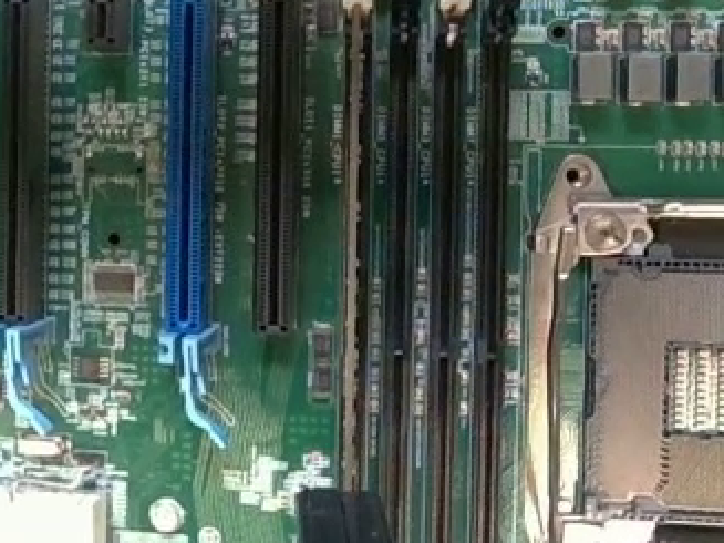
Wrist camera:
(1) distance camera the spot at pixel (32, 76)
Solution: Roughly 20 centimeters from the viewpoint.
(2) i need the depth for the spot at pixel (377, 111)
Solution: Estimated at 20 centimeters.
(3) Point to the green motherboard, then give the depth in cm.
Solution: (120, 202), 20 centimeters
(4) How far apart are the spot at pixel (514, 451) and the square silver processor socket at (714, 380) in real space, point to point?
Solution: About 5 centimeters apart.
